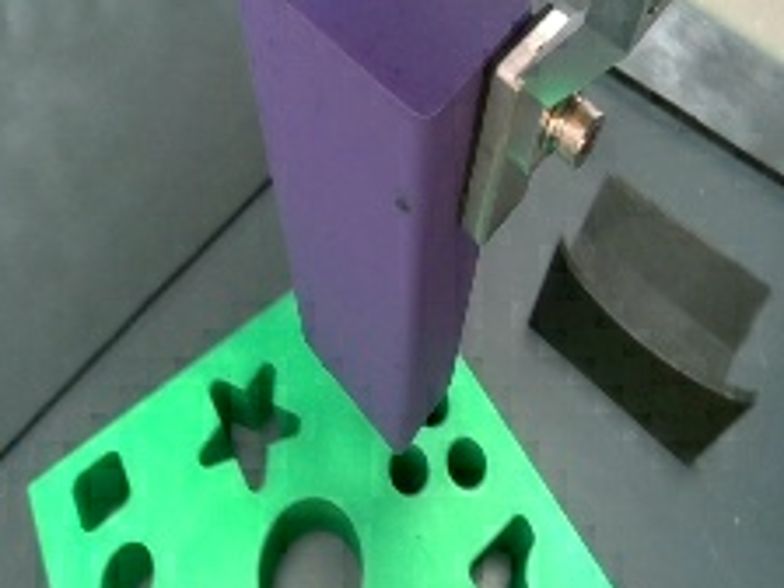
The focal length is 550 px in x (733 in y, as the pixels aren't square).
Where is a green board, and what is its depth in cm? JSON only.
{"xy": [159, 544], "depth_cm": 27.7}
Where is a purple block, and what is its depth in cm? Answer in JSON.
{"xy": [369, 89], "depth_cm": 11.1}
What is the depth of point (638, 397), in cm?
34.7
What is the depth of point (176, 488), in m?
0.290
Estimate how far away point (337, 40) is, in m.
0.113
